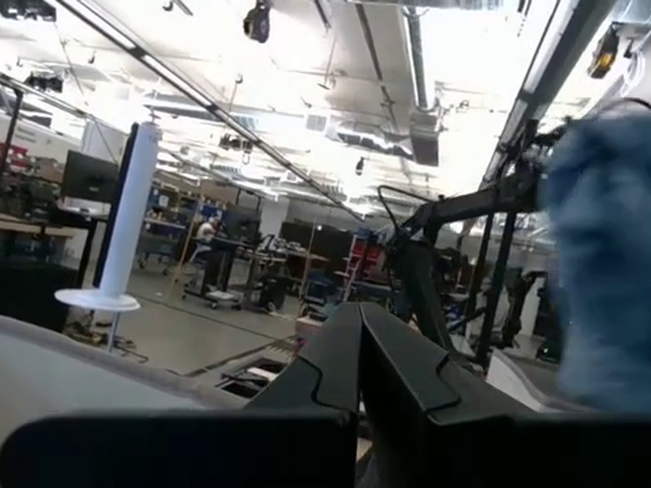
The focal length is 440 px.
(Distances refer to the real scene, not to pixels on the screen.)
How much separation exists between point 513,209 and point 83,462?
29.89 inches

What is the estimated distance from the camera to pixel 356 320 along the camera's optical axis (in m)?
0.091

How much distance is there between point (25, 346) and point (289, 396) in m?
0.269

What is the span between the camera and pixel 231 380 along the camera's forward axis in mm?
832

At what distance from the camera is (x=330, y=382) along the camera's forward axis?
65 millimetres

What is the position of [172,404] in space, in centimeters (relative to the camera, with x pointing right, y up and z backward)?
(-8.5, -9.0, -24.3)

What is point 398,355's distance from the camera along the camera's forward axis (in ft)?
0.246

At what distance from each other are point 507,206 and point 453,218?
0.345ft

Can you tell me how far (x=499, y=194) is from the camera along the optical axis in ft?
2.341

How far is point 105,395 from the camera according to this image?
9.86 inches

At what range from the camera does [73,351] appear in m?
0.257

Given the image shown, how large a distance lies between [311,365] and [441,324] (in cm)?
74.0

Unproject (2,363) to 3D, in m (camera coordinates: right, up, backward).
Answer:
(-0.195, -0.073, -0.261)

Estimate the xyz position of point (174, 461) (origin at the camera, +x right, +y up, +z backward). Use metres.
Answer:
(-0.012, -0.017, -0.034)

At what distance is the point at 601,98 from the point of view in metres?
2.904

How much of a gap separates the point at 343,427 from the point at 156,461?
15 mm

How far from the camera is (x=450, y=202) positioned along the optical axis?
2.618ft
